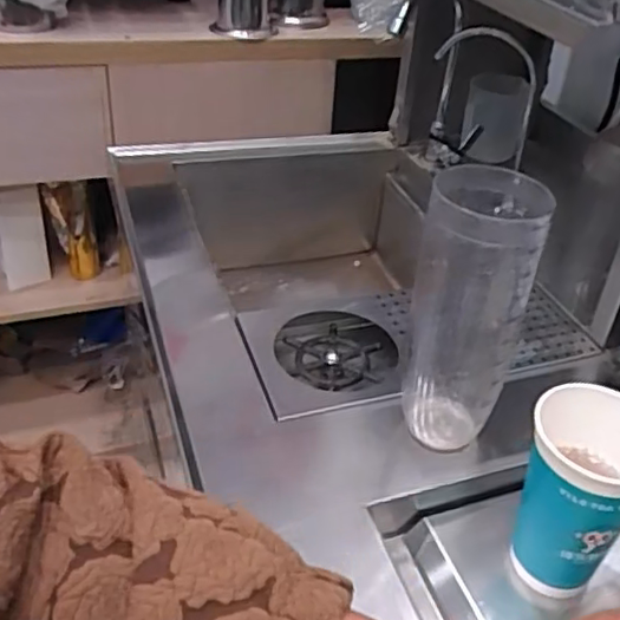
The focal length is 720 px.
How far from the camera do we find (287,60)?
1099 mm

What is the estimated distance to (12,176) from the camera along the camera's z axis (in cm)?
108.8

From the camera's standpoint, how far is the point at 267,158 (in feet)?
3.37

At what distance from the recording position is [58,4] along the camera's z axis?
100.6 centimetres

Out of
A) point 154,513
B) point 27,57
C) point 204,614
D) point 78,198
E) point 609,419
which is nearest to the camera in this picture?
point 204,614

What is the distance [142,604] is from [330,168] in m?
0.85

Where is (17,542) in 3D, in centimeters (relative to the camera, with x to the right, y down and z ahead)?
(-10.8, 8.5, 28.5)

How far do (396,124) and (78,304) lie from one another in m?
0.64

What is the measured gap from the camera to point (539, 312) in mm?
751

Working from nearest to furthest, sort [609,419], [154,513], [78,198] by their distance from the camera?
[154,513], [609,419], [78,198]

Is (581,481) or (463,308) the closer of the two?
(581,481)

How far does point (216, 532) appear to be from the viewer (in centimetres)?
29.6

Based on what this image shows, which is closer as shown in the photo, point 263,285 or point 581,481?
point 581,481

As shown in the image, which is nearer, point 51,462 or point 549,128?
point 51,462

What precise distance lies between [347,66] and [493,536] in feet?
2.57

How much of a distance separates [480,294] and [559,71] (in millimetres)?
713

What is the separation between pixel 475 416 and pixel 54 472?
0.35m

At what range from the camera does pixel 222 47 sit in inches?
41.96

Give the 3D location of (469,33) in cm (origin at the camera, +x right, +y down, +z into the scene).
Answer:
(17.8, -30.9, 76.5)

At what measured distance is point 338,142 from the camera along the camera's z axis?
105.9 centimetres

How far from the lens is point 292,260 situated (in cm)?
115.8

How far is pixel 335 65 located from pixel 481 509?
2.523ft

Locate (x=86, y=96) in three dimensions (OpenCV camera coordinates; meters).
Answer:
(-0.328, -0.316, 1.058)
